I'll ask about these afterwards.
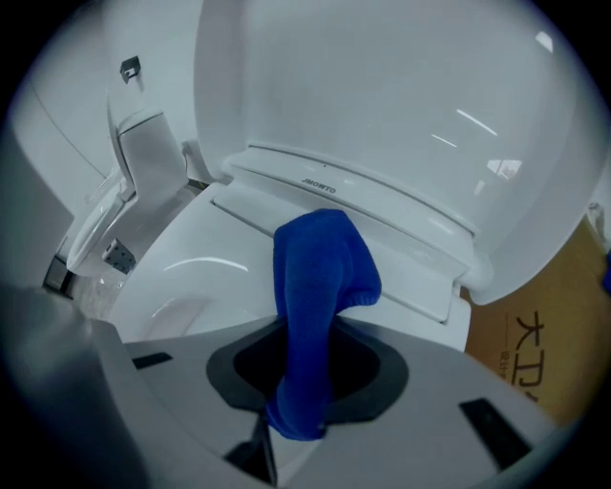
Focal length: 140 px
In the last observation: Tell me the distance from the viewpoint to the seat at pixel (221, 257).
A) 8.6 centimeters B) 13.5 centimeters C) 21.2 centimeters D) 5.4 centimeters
B
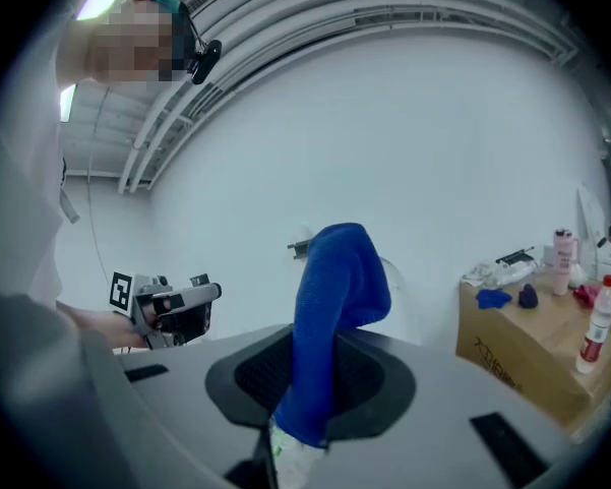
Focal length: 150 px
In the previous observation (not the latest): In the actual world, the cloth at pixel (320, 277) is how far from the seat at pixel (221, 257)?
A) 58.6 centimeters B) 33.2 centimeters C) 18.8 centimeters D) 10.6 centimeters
D
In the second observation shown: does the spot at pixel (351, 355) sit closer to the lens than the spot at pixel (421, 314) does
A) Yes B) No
A
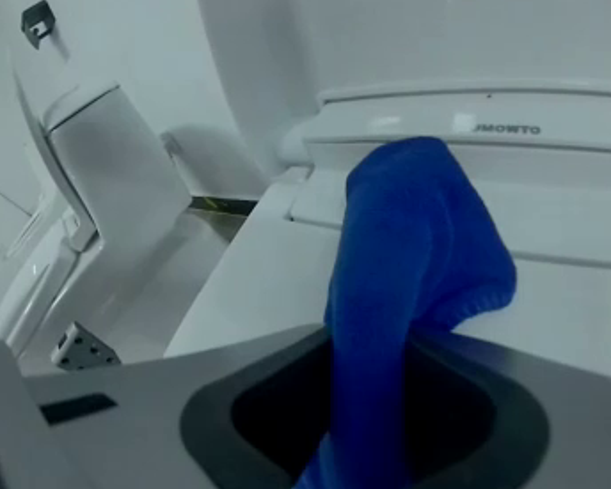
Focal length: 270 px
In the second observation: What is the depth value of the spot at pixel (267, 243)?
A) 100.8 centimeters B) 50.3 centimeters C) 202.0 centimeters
A
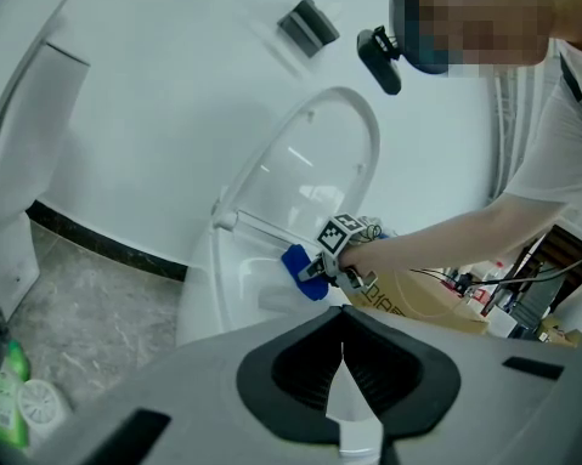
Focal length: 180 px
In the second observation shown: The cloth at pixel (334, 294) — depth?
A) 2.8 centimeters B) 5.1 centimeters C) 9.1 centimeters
C
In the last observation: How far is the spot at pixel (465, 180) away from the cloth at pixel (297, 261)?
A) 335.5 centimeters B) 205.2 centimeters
B
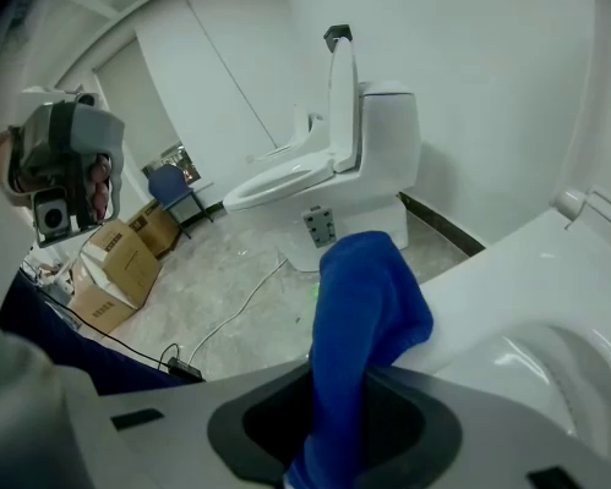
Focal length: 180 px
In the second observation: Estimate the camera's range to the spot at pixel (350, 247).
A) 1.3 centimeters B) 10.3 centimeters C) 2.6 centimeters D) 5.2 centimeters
B
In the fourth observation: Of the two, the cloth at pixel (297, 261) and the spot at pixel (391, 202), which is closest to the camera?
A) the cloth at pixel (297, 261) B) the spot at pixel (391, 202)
A
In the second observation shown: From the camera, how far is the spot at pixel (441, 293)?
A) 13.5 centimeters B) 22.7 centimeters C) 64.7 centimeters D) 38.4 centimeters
C
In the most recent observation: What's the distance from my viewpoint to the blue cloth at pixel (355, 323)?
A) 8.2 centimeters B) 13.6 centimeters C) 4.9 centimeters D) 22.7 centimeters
A
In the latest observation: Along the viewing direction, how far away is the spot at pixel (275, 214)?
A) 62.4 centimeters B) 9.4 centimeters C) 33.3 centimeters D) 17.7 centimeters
A
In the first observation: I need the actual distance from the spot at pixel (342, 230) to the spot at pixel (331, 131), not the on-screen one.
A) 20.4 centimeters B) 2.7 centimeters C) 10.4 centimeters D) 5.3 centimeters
C
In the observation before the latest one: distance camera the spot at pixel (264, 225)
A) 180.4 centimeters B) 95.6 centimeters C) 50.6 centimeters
C
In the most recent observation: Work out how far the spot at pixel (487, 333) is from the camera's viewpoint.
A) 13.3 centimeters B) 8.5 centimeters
B
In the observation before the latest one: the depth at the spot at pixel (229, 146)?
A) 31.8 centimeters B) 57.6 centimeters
B
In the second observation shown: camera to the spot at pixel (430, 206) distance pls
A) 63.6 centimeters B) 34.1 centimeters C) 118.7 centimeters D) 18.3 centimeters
A
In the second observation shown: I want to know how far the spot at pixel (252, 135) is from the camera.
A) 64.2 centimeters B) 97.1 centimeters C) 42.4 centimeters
B
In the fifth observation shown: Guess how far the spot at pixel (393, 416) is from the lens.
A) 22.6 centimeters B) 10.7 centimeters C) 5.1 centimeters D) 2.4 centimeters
C
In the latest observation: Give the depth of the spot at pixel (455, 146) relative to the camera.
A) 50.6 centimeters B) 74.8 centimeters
A
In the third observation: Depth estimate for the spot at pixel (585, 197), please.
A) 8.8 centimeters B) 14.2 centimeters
A
